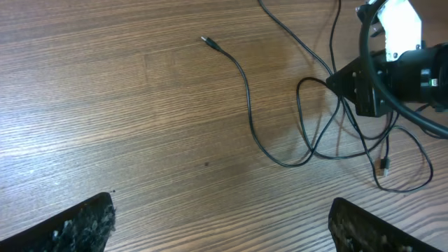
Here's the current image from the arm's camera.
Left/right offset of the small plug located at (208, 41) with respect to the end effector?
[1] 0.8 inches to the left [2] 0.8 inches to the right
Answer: 1
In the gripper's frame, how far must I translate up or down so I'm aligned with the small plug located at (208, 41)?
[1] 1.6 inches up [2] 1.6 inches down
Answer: 1
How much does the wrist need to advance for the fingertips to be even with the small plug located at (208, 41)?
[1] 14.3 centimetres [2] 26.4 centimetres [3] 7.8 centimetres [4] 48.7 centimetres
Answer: 2
